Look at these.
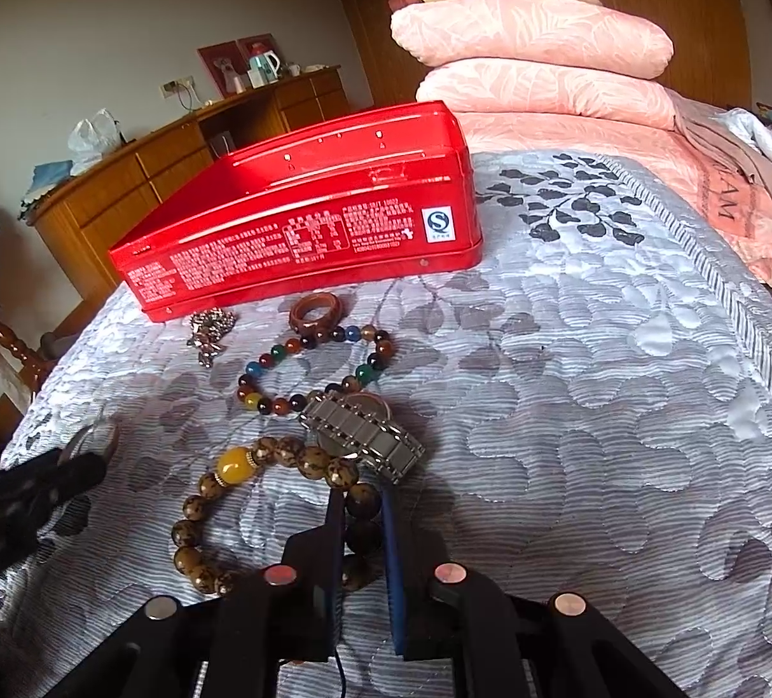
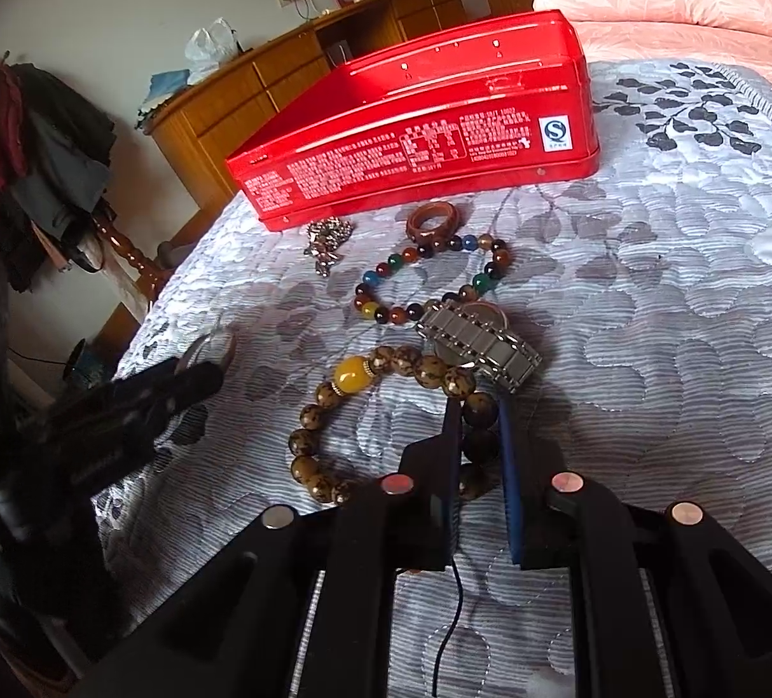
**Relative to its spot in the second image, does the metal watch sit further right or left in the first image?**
Left

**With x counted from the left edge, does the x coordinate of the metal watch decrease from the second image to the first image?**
Yes

